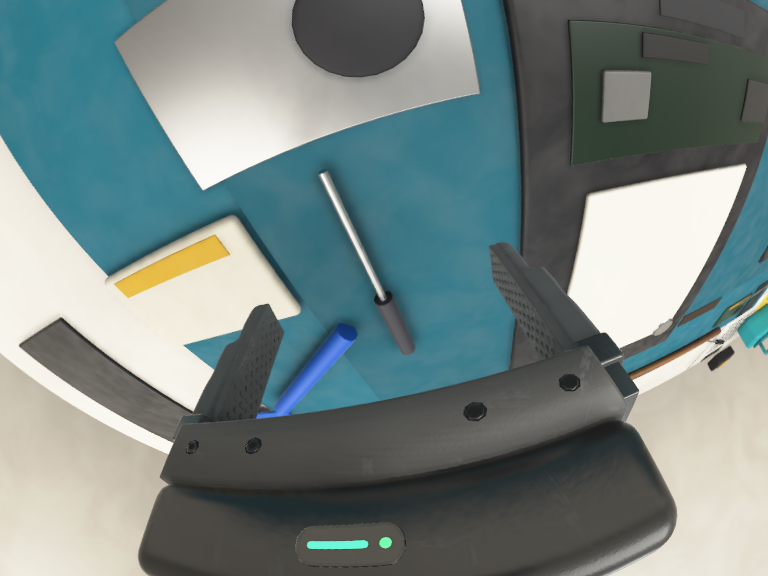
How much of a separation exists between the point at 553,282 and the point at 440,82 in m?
0.137

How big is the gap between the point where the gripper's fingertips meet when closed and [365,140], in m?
0.103

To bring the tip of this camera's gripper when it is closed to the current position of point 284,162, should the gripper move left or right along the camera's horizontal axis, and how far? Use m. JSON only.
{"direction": "left", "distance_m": 0.063}

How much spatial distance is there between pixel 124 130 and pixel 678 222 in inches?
20.32

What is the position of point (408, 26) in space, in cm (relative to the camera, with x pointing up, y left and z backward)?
(14.0, -1.3, -13.3)

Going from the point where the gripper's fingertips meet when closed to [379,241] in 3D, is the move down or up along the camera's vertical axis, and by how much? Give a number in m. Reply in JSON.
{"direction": "up", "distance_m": 0.039}

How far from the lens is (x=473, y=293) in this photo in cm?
31.3

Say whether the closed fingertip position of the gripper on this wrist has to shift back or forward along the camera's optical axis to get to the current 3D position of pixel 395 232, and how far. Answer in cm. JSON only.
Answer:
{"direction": "forward", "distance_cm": 9.4}

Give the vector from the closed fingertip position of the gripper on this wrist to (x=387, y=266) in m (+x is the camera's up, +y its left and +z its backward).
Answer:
(0.020, -0.005, -0.120)

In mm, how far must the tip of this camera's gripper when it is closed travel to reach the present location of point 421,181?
103

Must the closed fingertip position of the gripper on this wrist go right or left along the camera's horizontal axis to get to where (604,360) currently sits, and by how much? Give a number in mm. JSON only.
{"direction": "right", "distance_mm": 60}

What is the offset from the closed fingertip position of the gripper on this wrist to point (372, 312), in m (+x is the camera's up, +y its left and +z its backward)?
(-0.022, 0.009, -0.163)

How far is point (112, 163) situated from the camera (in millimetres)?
166

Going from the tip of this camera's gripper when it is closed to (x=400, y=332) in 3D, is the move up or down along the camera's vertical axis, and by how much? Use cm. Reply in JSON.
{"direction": "down", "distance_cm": 4.3}

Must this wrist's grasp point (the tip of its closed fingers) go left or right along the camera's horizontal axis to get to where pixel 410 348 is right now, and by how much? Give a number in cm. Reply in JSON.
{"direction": "right", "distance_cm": 3.1}

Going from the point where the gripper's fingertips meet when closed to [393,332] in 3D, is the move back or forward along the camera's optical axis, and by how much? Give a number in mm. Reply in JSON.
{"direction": "forward", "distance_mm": 167}

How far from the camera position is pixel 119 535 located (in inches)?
36.25

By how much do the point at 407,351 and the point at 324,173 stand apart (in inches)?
8.72

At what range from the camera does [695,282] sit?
35.2 cm

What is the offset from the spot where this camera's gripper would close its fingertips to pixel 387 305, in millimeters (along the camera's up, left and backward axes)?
(-14, -5, -134)
